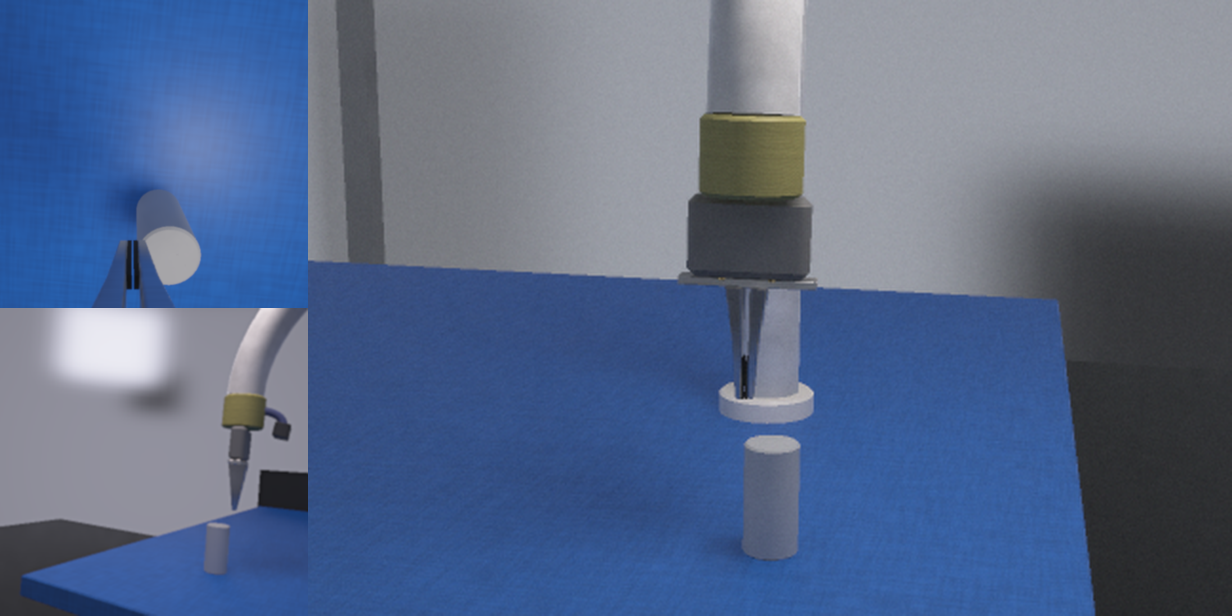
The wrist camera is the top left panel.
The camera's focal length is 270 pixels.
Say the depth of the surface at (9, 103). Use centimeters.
About 21.4 centimeters
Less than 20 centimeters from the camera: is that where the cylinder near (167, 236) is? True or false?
True
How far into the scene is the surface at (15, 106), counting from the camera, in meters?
About 0.215 meters
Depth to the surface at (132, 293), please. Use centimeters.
About 24.9 centimeters
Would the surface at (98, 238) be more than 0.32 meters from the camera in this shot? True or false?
False
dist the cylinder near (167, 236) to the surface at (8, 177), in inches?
About 5.9 inches
